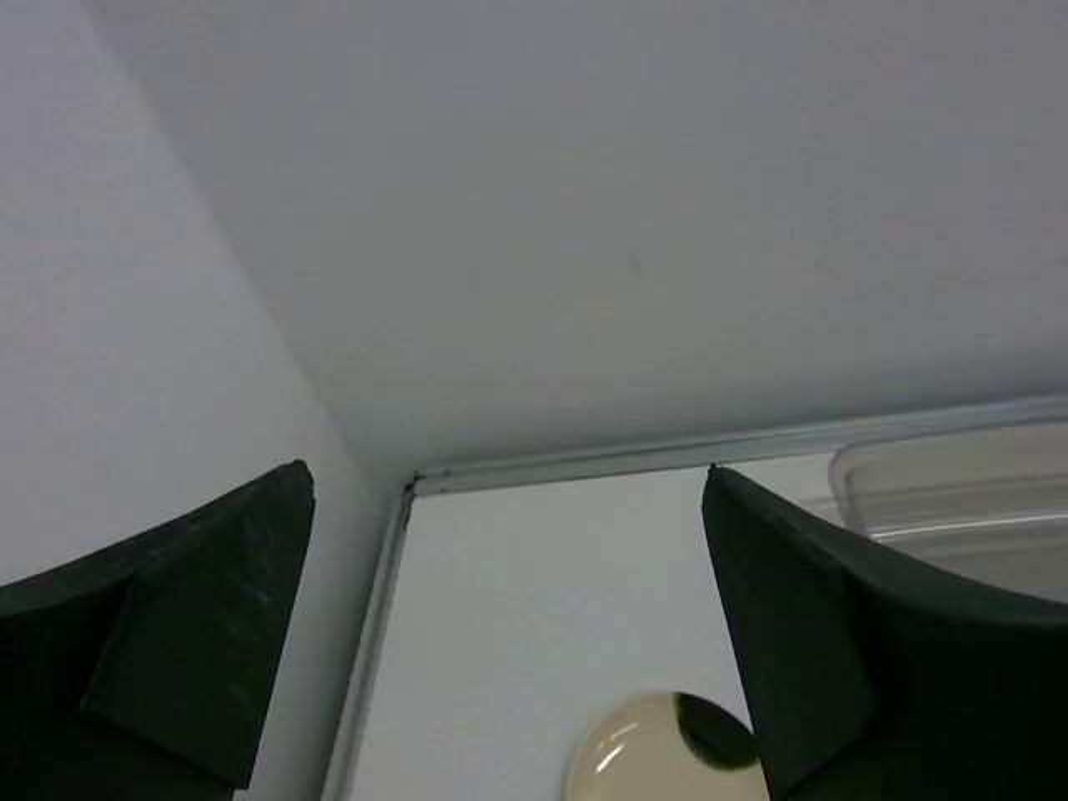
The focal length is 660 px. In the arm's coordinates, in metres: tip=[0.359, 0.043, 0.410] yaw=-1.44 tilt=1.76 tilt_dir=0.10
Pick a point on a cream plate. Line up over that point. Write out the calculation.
Cream plate: at (664, 743)
Spot straight below the gripper: below the image
Gap right in the image ≈ 0.025 m
Gap up in the image ≈ 0.109 m
Image right, in the arm's axes = (cos(yaw), sin(yaw)) = (cos(-1.44), sin(-1.44)) = (0.130, -0.991)
Image up, in the arm's axes = (-sin(yaw), cos(yaw)) = (0.991, 0.130)
Move = gap right × image right + gap up × image up = 0.025 × (0.130, -0.991) + 0.109 × (0.991, 0.130) = (0.111, -0.011) m
New position = tip + move = (0.359, 0.043) + (0.111, -0.011) = (0.470, 0.032) m
Length of the move = √(0.111² + (-0.011)²) = 0.112 m
Lined up to begin with (within 0.02 m)? 0.112 ≥ 0.02, so no
